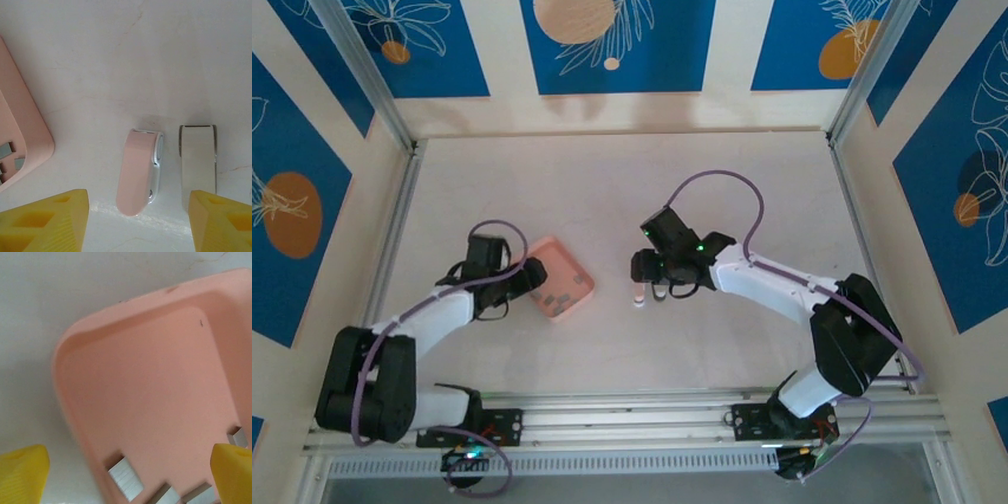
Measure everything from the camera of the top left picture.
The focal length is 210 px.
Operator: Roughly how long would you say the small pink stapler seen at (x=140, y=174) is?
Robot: approximately 0.063 meters
